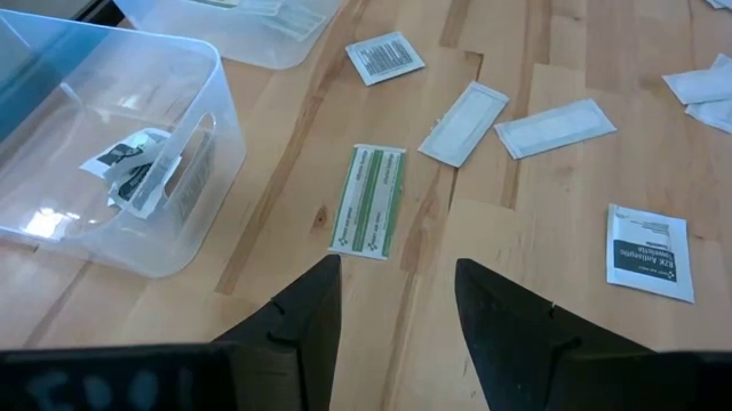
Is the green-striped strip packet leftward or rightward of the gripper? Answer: Left.
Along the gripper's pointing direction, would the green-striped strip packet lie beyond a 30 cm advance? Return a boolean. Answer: False
